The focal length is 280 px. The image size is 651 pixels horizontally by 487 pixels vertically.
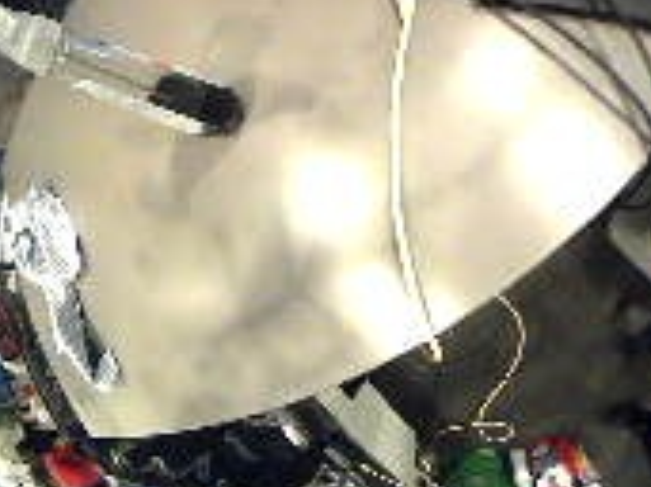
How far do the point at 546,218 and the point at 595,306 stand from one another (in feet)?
2.998

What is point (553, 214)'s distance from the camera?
0.169 meters

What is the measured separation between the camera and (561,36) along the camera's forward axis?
13.7cm

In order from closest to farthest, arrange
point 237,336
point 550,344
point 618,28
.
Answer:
point 618,28 → point 237,336 → point 550,344

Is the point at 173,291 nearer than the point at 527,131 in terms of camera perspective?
No

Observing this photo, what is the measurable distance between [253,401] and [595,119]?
0.415m

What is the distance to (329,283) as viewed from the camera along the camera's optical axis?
246 millimetres

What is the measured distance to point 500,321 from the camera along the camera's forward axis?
0.820 metres

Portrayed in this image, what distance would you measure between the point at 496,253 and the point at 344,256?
0.388 feet

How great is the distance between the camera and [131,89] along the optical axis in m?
0.169

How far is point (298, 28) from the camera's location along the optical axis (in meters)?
0.223

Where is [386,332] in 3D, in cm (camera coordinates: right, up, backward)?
(4.7, -7.4, -23.3)

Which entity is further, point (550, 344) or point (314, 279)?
point (550, 344)

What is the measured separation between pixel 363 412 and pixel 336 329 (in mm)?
677

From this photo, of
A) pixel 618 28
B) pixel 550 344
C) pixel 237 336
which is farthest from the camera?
pixel 550 344

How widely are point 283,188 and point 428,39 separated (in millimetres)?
179

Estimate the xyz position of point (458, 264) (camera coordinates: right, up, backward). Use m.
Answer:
(0.097, -0.019, -0.202)

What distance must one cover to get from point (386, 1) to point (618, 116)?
22.8 centimetres

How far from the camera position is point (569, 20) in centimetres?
13.0

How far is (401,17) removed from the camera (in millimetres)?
185

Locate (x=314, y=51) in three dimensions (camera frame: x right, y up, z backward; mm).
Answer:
(-17, 170, -221)

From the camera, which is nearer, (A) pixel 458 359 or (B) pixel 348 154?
(B) pixel 348 154

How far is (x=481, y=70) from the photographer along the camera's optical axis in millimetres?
171
